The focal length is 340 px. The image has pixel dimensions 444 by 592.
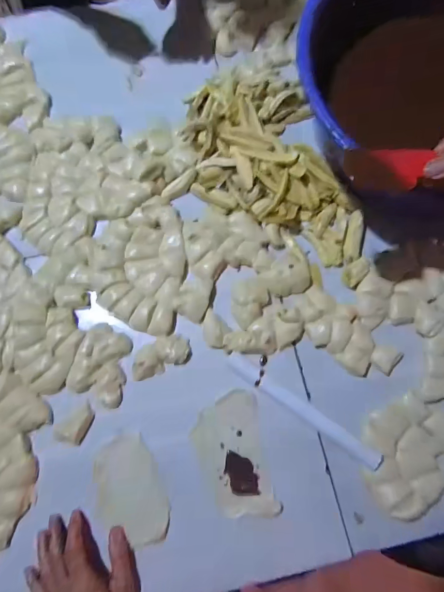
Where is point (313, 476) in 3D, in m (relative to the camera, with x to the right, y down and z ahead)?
(0.122, 0.240, 0.450)

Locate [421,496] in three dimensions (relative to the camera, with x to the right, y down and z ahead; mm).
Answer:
(253, 255, 429)

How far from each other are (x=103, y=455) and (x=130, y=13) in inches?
29.57

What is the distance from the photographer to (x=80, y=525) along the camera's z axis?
0.417 m

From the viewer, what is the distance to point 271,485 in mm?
444

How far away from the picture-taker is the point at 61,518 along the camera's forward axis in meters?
0.434

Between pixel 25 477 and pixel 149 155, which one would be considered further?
pixel 149 155

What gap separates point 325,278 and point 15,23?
2.496ft

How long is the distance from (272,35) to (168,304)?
517 mm

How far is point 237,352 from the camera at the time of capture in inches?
19.05

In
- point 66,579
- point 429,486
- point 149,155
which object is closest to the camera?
point 66,579

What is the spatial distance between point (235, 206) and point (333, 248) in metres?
0.163

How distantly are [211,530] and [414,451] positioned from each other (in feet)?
0.927

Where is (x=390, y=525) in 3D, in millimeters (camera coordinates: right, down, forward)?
(211, 288, 423)

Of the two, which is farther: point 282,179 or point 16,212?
point 16,212

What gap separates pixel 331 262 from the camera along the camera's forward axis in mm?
514

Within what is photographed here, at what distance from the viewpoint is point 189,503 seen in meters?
0.438

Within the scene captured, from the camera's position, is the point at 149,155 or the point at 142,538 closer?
the point at 142,538

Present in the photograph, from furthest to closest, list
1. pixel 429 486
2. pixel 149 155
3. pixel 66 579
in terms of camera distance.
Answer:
1. pixel 149 155
2. pixel 429 486
3. pixel 66 579

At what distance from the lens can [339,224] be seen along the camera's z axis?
20.53 inches

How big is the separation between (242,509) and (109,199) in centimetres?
48.1

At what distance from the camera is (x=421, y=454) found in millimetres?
447

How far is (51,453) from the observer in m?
0.453
